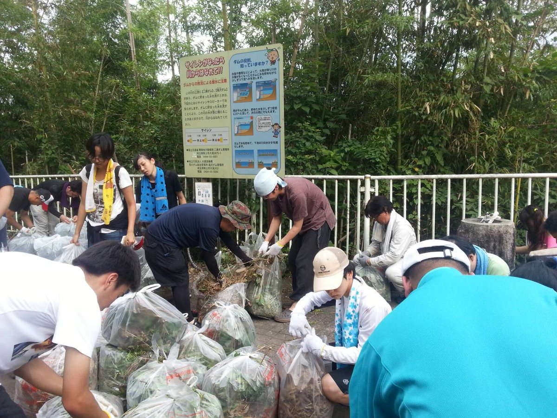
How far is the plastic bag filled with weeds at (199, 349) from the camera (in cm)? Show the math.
Opposite edges: (180, 340), (225, 357)
Real span: about 32.5 cm
Apparent span = sqrt((225 - 180)^2 + (357 - 340)^2) = 48 px
Focal length: about 390 px
Distance = focal length * real span / apparent span = 390 * 32.5 / 48 = 264.1 cm
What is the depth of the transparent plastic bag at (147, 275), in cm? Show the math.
Opposite edges: (146, 262), (146, 286)
Real span: about 25.2 cm
Apparent span = 286 - 262 = 24 px
Distance = focal length * real span / apparent span = 390 * 25.2 / 24 = 409.5 cm
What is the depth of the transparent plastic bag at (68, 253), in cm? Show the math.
Opposite edges: (61, 262), (80, 244)
Real span: about 28.0 cm
Apparent span = sqrt((80 - 61)^2 + (262 - 244)^2) = 26 px
Distance = focal length * real span / apparent span = 390 * 28.0 / 26 = 420.0 cm
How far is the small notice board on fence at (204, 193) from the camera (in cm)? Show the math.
Opposite edges: (204, 182), (204, 204)
Real span: about 27.8 cm
Apparent span = 204 - 182 = 22 px
Distance = focal length * real span / apparent span = 390 * 27.8 / 22 = 492.8 cm
